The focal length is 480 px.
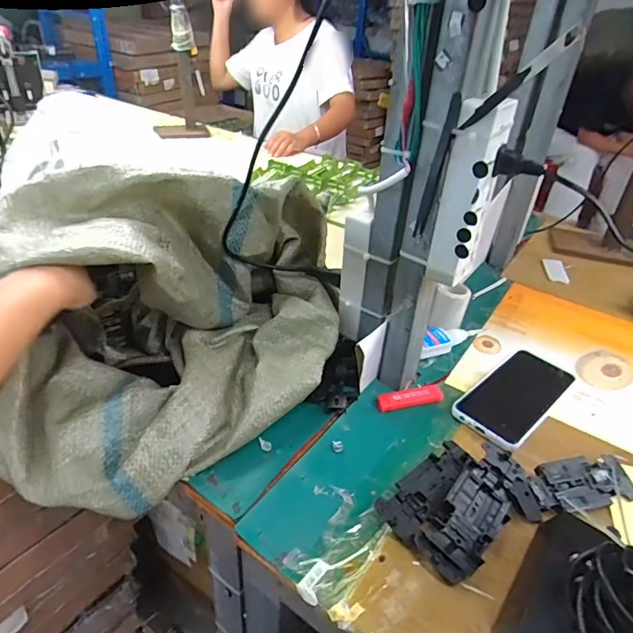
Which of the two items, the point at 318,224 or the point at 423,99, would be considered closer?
the point at 423,99

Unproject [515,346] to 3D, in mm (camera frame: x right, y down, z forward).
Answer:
(261, 40, 626)

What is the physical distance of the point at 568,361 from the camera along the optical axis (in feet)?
1.983

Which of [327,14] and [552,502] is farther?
[327,14]

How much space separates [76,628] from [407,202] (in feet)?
2.644

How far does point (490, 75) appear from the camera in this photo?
0.387 meters

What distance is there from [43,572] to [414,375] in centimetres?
53.8

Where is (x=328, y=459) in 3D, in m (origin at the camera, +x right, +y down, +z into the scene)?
(0.012, 0.143, 0.477)

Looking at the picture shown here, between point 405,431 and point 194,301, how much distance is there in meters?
0.260

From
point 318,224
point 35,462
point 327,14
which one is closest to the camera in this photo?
point 35,462

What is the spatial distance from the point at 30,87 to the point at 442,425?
3.152 feet

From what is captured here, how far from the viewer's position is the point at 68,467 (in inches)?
16.05

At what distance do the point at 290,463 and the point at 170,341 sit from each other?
197 millimetres

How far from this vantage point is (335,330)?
0.534 meters

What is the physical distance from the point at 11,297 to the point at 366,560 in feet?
1.095

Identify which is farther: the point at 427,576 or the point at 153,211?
the point at 153,211

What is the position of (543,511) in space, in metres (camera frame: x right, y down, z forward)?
(0.207, 0.178, 0.435)

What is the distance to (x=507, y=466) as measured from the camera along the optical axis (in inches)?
17.75

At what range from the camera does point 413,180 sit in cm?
43.1

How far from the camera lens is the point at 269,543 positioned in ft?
1.332

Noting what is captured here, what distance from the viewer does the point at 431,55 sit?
1.235 feet

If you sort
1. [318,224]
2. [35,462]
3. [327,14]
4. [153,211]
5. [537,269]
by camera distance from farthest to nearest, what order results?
[327,14]
[537,269]
[318,224]
[153,211]
[35,462]

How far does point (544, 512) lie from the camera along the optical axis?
43.4cm
